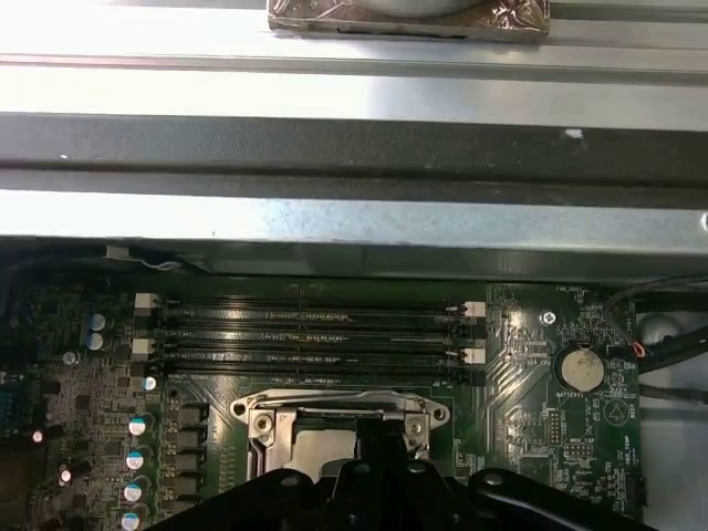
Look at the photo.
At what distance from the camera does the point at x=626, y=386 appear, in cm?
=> 20.8 centimetres
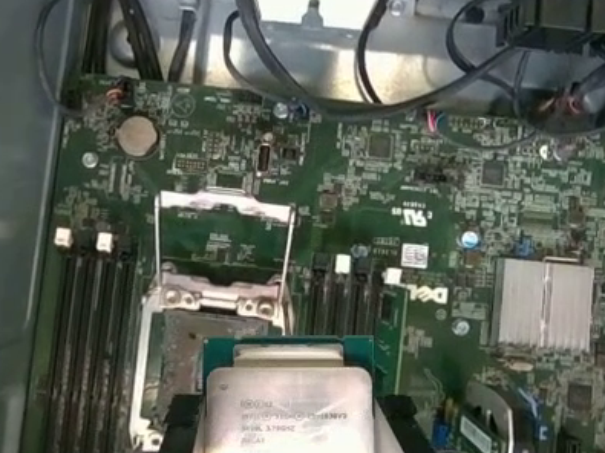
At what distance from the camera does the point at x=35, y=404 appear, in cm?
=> 29.9 centimetres
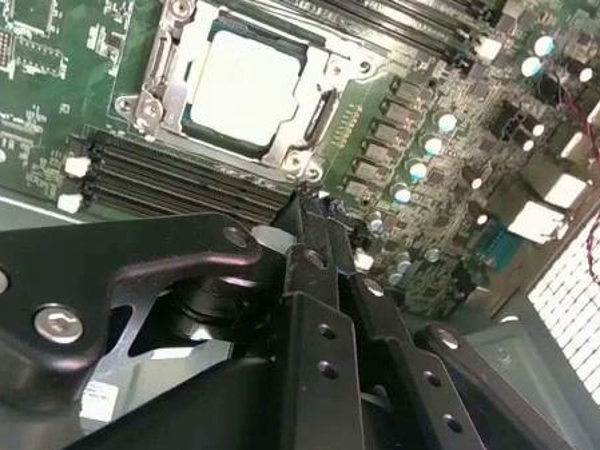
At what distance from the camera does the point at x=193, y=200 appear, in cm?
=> 26.7 centimetres
